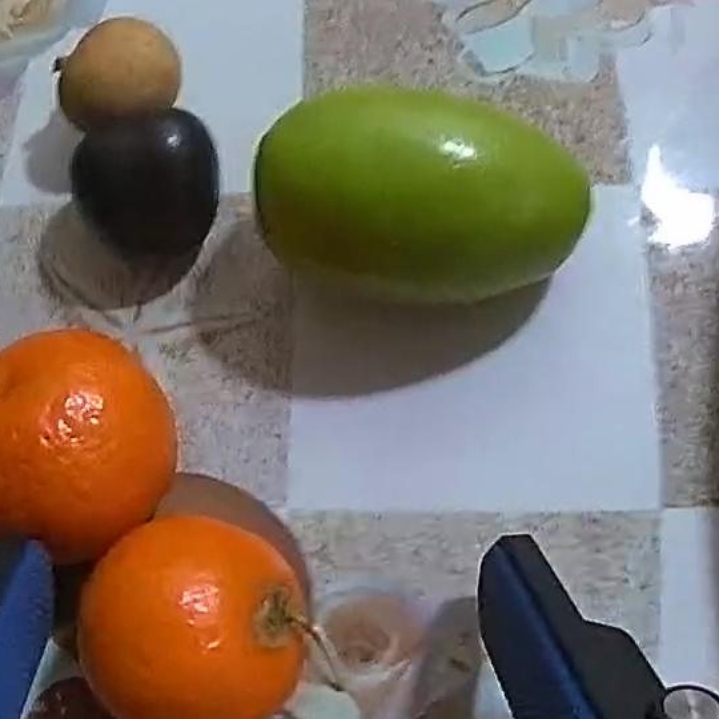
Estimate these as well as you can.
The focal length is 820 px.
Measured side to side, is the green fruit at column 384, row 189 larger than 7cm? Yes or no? no
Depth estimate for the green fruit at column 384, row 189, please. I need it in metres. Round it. roughly 0.12m
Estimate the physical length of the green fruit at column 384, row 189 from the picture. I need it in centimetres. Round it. roughly 6cm
